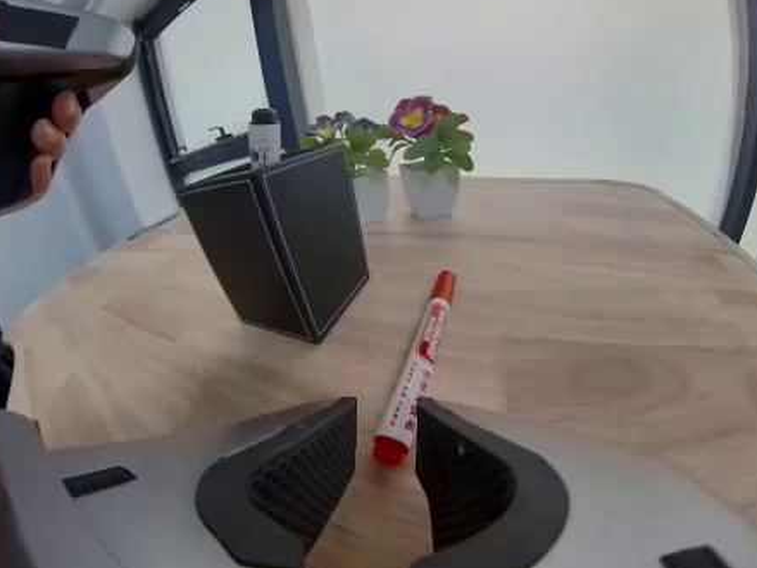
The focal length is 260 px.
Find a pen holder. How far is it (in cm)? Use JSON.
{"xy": [278, 232], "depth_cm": 12.8}
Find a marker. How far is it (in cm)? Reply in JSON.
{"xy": [394, 441], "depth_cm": 9.9}
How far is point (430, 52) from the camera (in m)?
0.654
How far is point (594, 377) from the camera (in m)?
0.115
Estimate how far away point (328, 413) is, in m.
0.090
